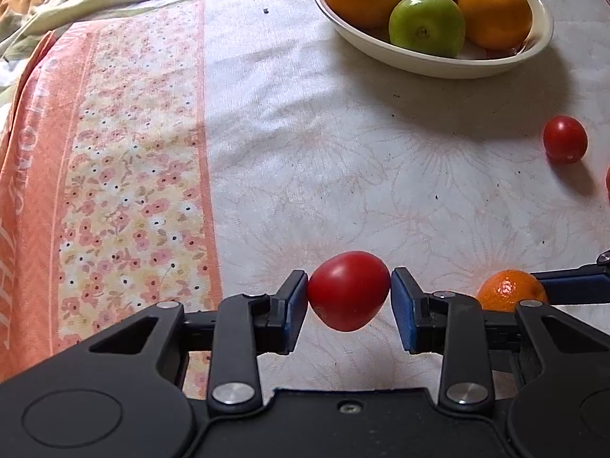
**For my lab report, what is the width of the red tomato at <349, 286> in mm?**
34

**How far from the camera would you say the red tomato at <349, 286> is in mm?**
148

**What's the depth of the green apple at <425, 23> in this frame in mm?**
241

